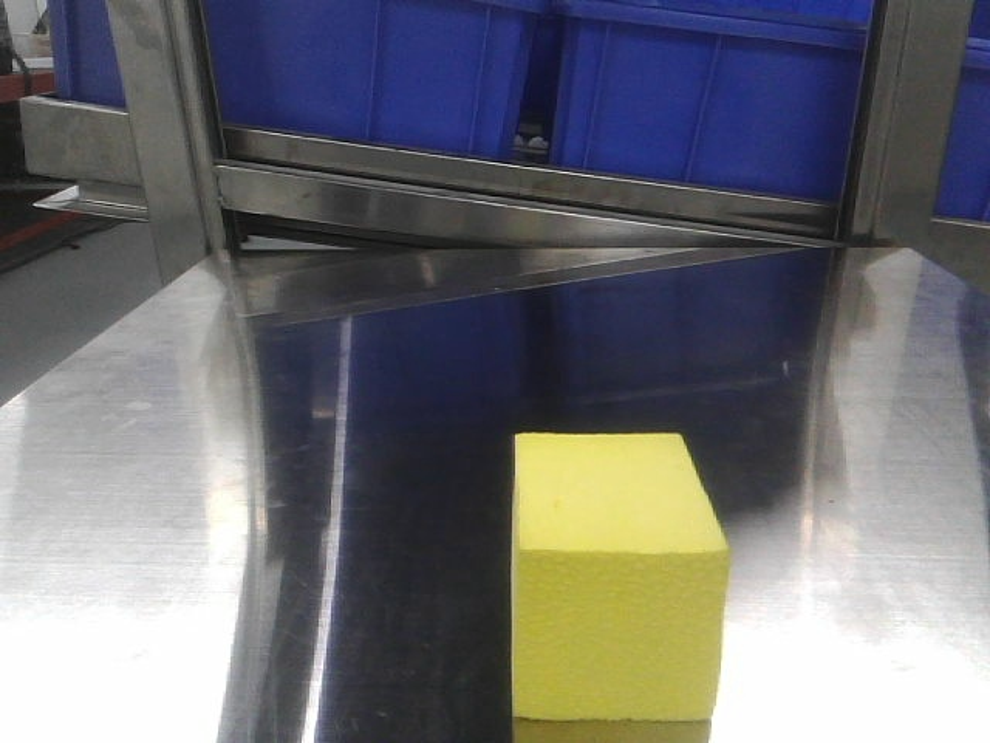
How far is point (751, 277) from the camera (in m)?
0.776
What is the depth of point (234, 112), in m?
0.747
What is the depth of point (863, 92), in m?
0.646
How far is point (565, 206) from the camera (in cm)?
72.2
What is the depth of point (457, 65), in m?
0.714
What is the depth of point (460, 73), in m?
0.717
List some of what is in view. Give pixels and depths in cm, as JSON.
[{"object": "stainless steel shelf frame", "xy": [297, 228], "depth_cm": 76.9}]
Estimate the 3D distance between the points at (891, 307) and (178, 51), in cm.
66.3
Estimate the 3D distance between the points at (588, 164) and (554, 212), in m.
0.063
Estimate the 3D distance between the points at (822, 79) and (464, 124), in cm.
33.4
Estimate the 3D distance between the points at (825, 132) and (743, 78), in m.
0.093
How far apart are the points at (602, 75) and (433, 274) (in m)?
0.243
